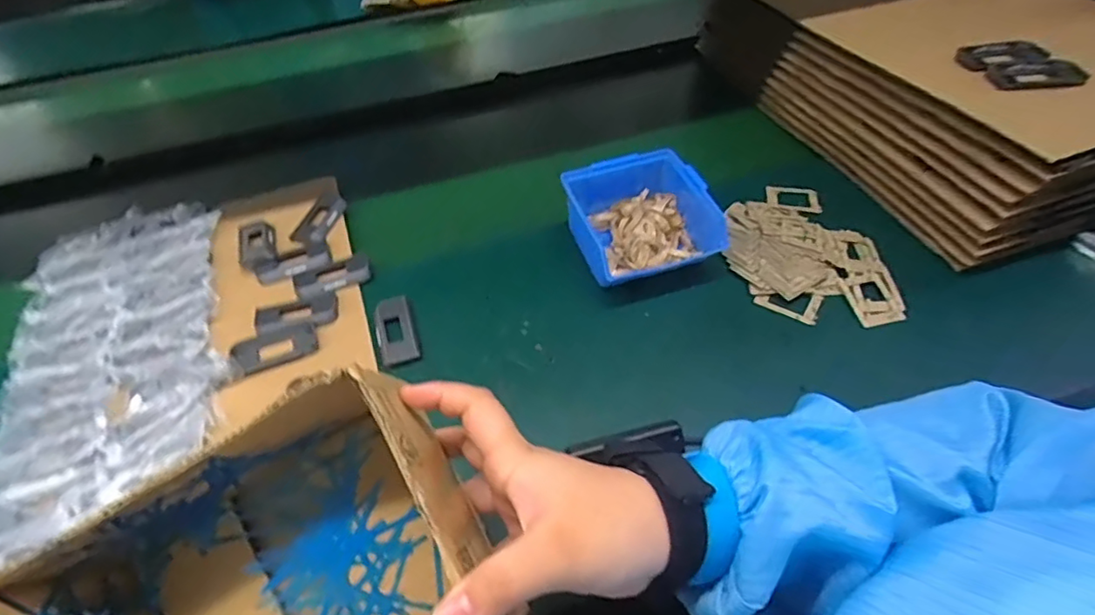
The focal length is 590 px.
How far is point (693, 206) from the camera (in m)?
0.550
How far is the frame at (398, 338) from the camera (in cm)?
54.0
